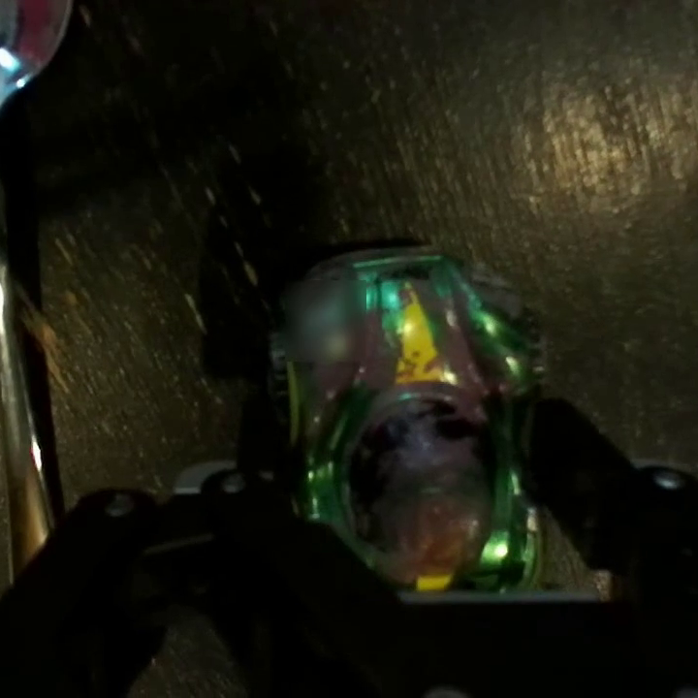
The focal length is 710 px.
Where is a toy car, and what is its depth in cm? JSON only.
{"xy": [404, 379], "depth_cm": 13.7}
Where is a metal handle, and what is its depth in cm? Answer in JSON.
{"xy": [21, 444], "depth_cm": 17.2}
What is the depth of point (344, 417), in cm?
13.9
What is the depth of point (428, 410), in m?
0.135
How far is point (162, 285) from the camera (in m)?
0.164
